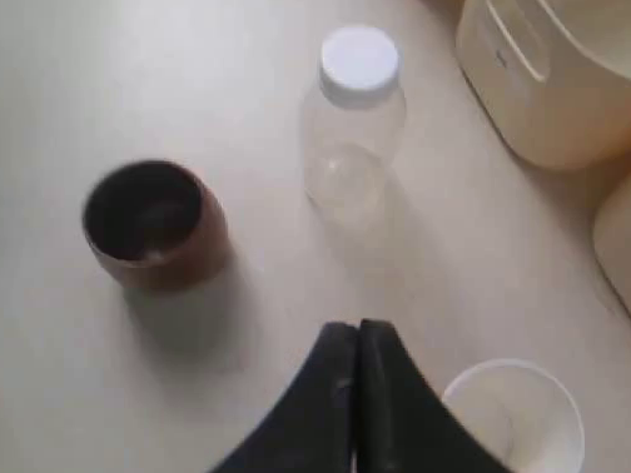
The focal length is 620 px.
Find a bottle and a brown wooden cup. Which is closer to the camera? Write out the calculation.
Bottle: pixel (354, 115), depth ≈ 30.9 cm
Brown wooden cup: pixel (154, 223), depth ≈ 38.3 cm
Comparison: 30.9 < 38.3
Answer: bottle
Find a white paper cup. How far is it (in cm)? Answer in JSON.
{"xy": [515, 428], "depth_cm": 37.8}
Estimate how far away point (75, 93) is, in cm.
45.1
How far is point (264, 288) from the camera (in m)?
0.41
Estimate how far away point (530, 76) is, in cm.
37.8
